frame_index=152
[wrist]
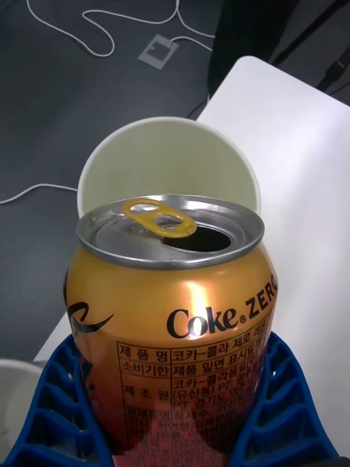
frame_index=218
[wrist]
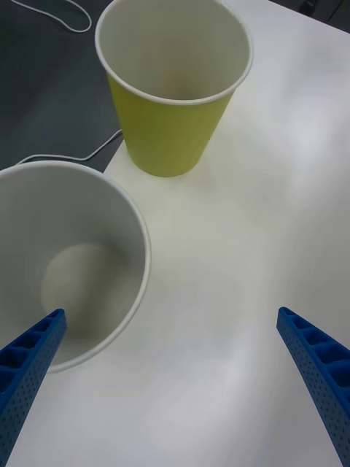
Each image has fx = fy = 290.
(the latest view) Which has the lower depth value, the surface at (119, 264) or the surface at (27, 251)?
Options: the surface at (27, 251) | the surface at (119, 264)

the surface at (27, 251)

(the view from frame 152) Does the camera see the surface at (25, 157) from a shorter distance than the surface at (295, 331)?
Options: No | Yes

No

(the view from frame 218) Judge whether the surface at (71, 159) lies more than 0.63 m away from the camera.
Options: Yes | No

Yes

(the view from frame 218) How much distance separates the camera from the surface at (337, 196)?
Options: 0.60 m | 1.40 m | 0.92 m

0.60 m

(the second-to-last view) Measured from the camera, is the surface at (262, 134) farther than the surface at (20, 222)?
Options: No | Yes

No

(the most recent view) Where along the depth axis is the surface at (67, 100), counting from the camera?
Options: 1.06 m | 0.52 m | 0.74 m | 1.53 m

1.53 m

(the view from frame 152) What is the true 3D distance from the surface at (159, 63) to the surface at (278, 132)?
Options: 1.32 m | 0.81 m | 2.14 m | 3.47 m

1.32 m

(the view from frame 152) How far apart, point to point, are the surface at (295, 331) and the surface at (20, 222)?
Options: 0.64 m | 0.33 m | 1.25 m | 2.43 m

1.25 m

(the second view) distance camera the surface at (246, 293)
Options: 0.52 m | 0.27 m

0.52 m

